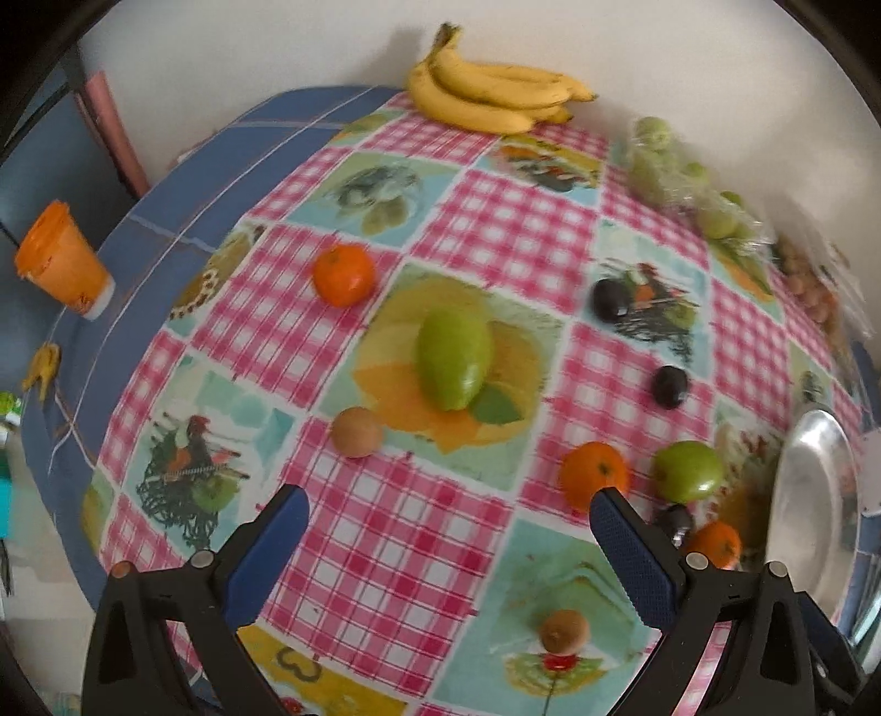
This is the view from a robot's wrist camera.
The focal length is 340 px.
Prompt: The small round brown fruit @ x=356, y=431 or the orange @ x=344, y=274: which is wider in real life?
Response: the orange

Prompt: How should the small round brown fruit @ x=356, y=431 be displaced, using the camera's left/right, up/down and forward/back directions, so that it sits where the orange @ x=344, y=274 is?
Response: left: 0.016 m, then up: 0.087 m, then forward: 0.024 m

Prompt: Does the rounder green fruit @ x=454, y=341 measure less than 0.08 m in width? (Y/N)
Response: Y

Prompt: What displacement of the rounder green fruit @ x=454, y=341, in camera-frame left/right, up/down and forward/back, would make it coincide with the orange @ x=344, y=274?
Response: left: 0.063 m, then up: 0.043 m, then forward: 0.018 m

